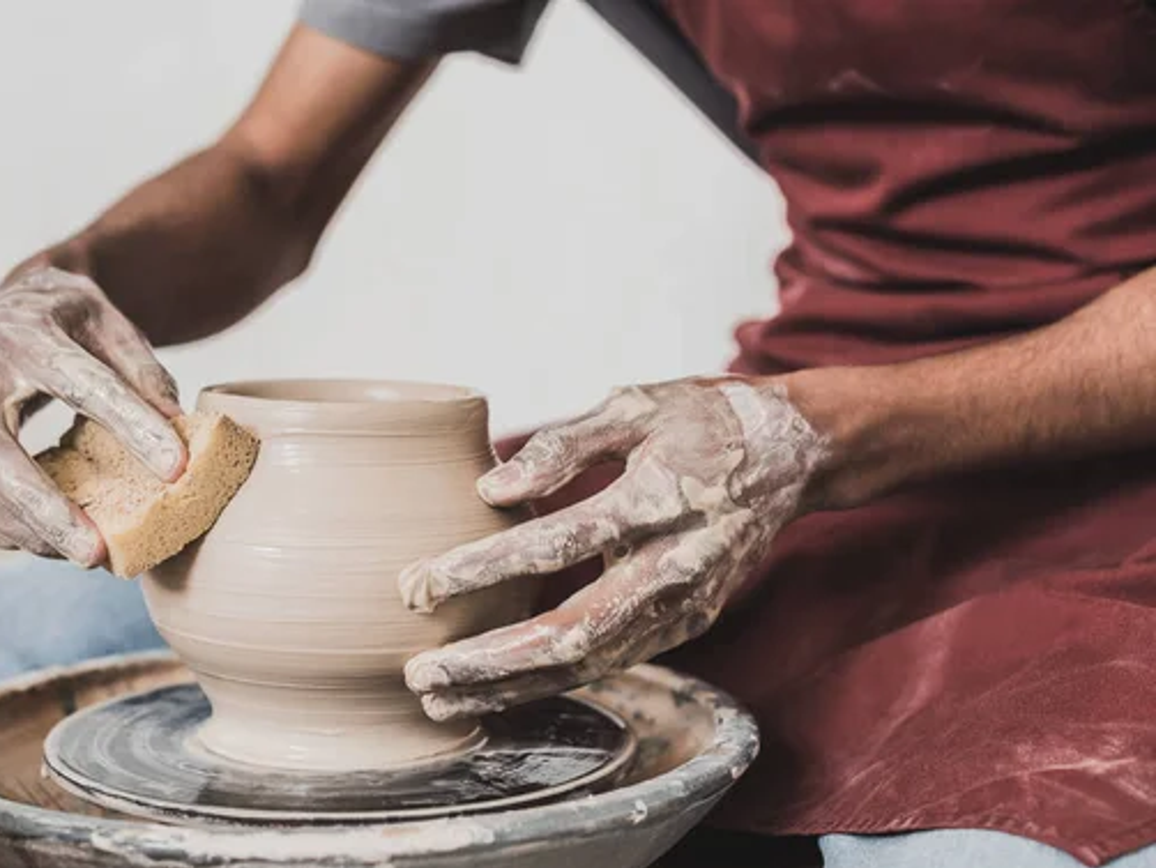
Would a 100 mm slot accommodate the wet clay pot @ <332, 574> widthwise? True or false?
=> False
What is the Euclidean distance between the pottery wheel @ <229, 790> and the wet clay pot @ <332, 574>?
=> 90 mm
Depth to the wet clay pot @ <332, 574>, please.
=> 950 mm
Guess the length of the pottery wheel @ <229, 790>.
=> 224 mm
